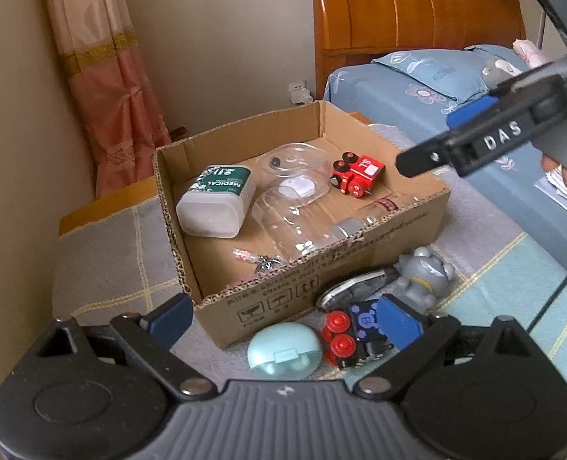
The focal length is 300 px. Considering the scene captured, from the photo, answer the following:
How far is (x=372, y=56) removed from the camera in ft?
3.543

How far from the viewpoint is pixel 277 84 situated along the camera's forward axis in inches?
47.81

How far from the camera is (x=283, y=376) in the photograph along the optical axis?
21.4cm

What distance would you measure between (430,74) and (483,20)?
912 millimetres

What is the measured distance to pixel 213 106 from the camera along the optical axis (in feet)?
3.801

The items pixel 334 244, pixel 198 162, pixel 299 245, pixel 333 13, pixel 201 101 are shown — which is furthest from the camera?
pixel 201 101

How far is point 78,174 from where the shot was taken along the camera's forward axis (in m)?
0.656

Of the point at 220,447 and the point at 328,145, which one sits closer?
the point at 220,447

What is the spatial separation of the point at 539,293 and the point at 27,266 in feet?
2.166

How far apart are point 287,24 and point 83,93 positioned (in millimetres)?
837

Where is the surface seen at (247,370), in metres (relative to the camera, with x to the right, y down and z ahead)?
(-0.029, 0.116, 0.232)

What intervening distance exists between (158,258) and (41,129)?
0.463 metres

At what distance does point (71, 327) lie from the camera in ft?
0.255

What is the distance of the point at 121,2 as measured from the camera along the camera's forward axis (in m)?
0.573

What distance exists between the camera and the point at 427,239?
293 millimetres

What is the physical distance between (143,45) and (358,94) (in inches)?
31.42

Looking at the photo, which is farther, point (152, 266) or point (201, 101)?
point (201, 101)

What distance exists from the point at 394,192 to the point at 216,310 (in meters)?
0.243

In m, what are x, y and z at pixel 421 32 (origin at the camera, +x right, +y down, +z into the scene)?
(0.635, -0.908, 1.076)

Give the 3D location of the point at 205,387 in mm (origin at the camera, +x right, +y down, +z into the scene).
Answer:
(-17, 34, 58)

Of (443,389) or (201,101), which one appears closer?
(443,389)

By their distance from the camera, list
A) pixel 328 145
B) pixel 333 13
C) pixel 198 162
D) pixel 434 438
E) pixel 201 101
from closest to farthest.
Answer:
pixel 434 438, pixel 198 162, pixel 328 145, pixel 333 13, pixel 201 101

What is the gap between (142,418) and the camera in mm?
47
